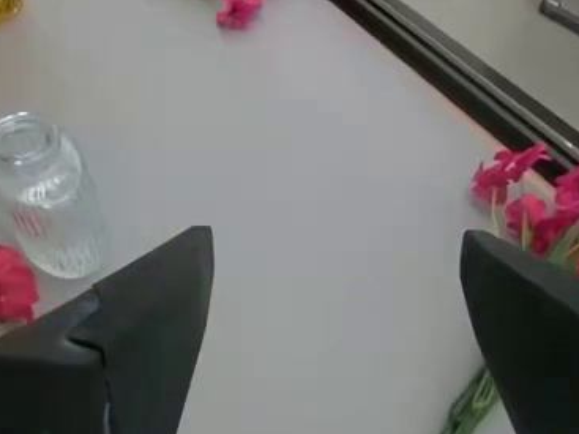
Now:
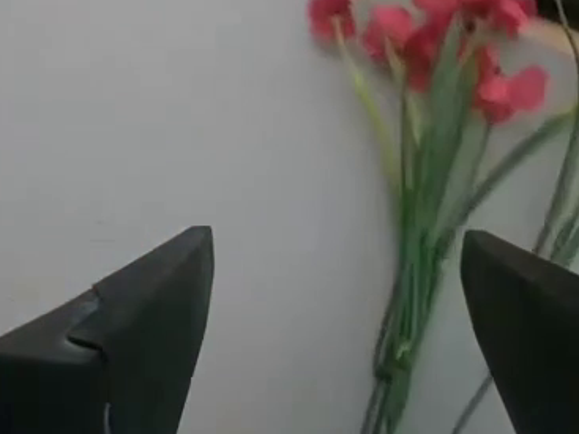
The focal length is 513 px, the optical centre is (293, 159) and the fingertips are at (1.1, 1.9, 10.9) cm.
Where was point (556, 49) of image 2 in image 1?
out of view
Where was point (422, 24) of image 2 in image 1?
[551, 216]
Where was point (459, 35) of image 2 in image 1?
out of view
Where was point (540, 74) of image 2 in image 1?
out of view
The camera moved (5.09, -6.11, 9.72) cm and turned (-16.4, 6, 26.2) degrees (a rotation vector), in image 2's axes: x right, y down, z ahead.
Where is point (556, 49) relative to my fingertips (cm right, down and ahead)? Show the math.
Match in image 1: out of view, so can't triangulate
Depth by eye ≈ 21.6 cm
Right of the camera = (x - centre x) · depth / focal length = (556 - 293) · 21.6 / 513 = 11.1 cm
Down from the camera = (y - centre y) · depth / focal length = (49 - 159) · 21.6 / 513 = -4.6 cm
Offset = (right, down, depth) - fingertips = (11.1, -4.6, 21.6) - (1.1, 1.9, 10.9) = (10.0, -6.5, 10.7) cm
Between the fingers? no
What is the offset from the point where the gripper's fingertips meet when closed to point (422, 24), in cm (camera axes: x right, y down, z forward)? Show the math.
Match in image 1: (551, 216)
Lens distortion: small
With the camera's turn undone = (551, 216) rotated by (16.4, -6, -26.2) degrees = (463, -35)
Parallax in y = -35 - 24 = -59 px
Pixels from centre = -35 - 159 = -194 px
Depth = (focal length · move down - pixels from centre · move ahead) / parallax = (513 · (-6.11) - (-194) · 9.72) / (-59) = (-3134.43 - (-1885.68)) / (-59) = -1248.75 / (-59) = 21.2 cm
Right of the camera = (x - centre x) · depth / focal length = (422 - 293) · 21.2 / 513 = 5.3 cm
Down from the camera = (y - centre y) · depth / focal length = (24 - 159) · 21.2 / 513 = -5.6 cm
Offset = (right, down, depth) - fingertips = (5.3, -5.6, 21.2) - (1.1, 1.9, 10.9) = (4.2, -7.5, 10.3) cm
Between the fingers? no
